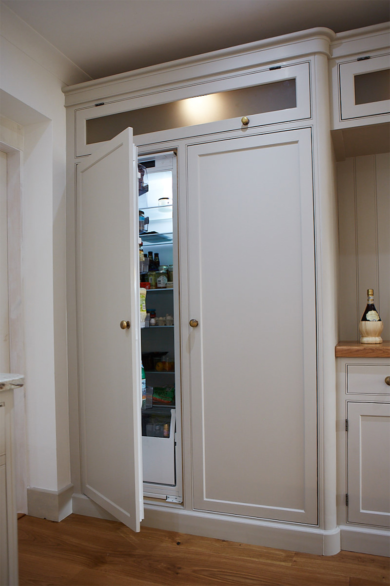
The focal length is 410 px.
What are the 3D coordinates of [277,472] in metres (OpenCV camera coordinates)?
(0.40, 0.87, 2.00)

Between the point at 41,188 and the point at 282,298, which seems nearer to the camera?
the point at 282,298

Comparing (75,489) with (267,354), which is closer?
(267,354)

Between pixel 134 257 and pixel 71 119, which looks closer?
pixel 134 257

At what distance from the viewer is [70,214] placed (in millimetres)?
2439

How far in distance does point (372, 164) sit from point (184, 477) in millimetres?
2046

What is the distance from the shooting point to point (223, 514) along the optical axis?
2.09m

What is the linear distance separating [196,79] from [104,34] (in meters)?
0.52

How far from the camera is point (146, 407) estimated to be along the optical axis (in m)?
2.41

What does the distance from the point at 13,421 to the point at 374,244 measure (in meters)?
2.07

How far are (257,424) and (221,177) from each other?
1.26 metres

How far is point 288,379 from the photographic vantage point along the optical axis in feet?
6.53

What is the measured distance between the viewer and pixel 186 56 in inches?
93.5

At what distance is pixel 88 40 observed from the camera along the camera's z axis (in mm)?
2166

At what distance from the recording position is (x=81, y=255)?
7.73 ft

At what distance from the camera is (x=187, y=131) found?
7.14 feet

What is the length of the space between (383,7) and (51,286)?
86.6 inches

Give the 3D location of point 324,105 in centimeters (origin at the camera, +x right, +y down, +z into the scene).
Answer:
(61, -89, 195)

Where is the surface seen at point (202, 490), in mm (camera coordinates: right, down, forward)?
(40, 1016, 2123)

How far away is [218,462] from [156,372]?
0.65m

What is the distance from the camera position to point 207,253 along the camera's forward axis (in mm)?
2135
